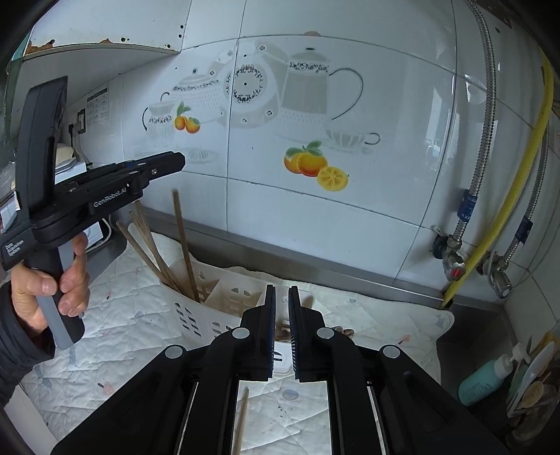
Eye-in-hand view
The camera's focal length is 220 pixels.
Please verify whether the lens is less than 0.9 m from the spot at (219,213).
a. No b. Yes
b.
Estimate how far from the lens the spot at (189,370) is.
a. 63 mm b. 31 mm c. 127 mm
a.
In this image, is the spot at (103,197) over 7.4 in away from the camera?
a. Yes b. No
b.
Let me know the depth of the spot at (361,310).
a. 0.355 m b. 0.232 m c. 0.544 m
a.
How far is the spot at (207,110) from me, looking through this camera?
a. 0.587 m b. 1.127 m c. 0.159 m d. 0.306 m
d.
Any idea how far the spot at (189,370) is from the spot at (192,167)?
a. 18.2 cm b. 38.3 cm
b.
